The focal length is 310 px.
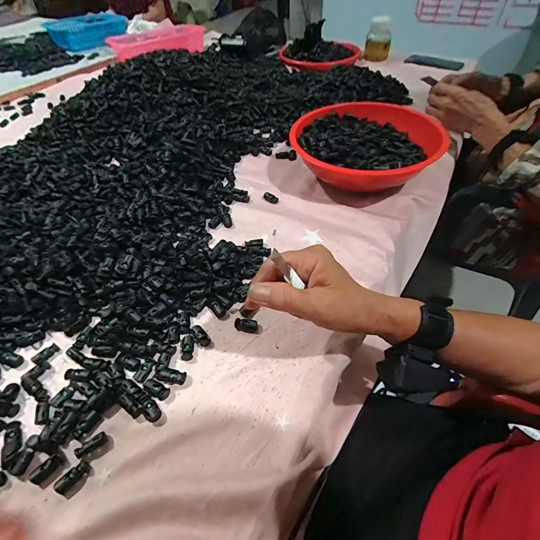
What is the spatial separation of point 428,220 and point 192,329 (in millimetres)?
410

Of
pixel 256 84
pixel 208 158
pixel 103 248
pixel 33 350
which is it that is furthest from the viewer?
pixel 256 84

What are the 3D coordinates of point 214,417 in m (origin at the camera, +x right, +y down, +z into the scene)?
(-0.055, 0.146, 0.310)

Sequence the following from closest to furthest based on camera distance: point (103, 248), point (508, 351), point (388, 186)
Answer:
point (508, 351)
point (103, 248)
point (388, 186)

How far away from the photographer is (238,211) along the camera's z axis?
51.5 cm

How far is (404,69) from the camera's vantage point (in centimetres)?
88.2

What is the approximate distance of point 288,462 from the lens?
0.274 m

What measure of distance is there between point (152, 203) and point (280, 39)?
0.937 m

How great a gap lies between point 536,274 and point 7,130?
1.187m

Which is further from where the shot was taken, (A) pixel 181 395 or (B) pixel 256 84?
(B) pixel 256 84

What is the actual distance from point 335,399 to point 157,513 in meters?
0.204

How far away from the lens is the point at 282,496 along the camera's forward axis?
26.3 cm

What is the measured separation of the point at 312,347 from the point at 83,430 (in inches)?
9.67

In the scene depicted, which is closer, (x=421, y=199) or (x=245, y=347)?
(x=245, y=347)

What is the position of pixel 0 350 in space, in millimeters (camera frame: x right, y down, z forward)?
(-308, 93, 358)

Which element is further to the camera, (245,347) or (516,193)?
(516,193)

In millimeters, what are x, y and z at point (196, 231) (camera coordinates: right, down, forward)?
(-114, -59, 486)

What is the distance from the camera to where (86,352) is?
0.361 meters

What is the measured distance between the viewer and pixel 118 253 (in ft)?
1.386

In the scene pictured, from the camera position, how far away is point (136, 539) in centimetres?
25.0

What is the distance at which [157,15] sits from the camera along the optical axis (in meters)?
1.356

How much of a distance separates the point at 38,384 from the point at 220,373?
19.0 cm

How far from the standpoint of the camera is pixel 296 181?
55.5cm
